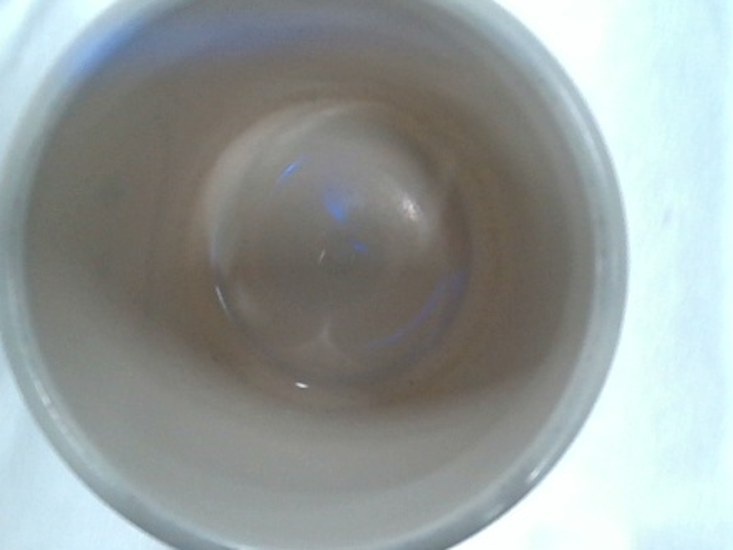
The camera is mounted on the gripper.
Is it the spot at (334, 335) or the spot at (566, 502) that's farther from the camera?
Answer: For the spot at (334, 335) versus the spot at (566, 502), the deeper object is the spot at (566, 502).
Is it the spot at (350, 214) or the spot at (669, 45) that's farther from the camera?
Answer: For the spot at (350, 214) versus the spot at (669, 45), the deeper object is the spot at (669, 45).
Is it the mug located at (312, 257) or the spot at (271, 37) that's farther from the camera?
Answer: For the mug located at (312, 257) versus the spot at (271, 37), the deeper object is the mug located at (312, 257).
Estimate the distance between the camera and the spot at (451, 189).
Answer: Measured from the camera, the spot at (451, 189) is 0.175 m away.
